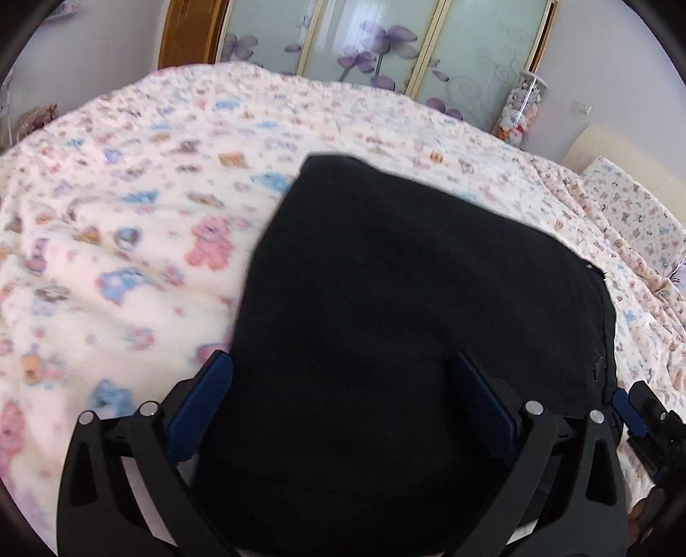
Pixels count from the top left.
Of the black pants seen at (407, 309) and the point at (443, 183), the one nearer the lens is the black pants seen at (407, 309).
Seen from the camera, the point at (392, 157) lies at a depth of 358 mm.
The range offset of the point at (206, 253) beyond the point at (168, 405) is 76 mm.
The image puts the point at (398, 454) at a depth of 83 mm.
The distance from the camera to the point at (280, 386) is 95 mm.
